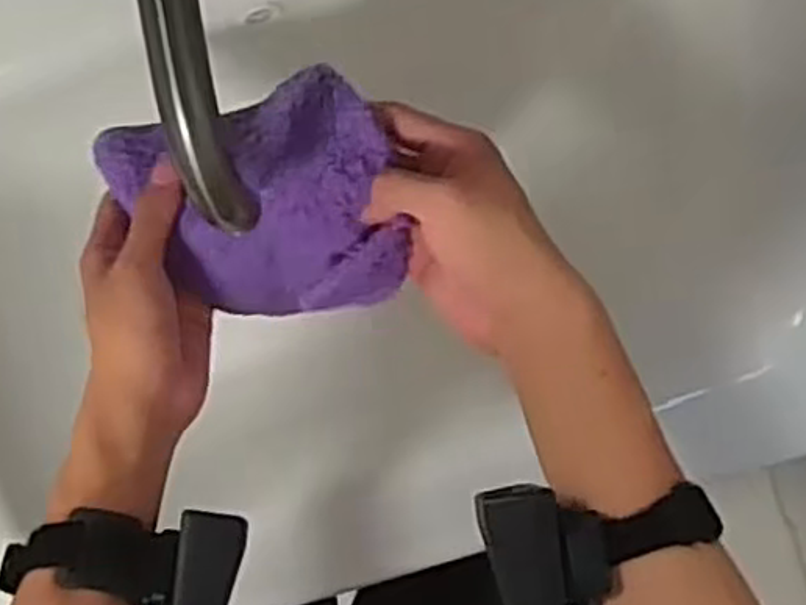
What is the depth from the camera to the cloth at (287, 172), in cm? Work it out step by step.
Edge pixels: (123, 209), (387, 128)
True span parallel to the image plane ≈ 13.9 cm
Apparent span = √((387 - 123)² + (209 - 128)²) = 276 px
Focal length ≈ 1060 px
Depth = focal length × true span / apparent span = 1060 × 13.9 / 276 = 53.4 cm
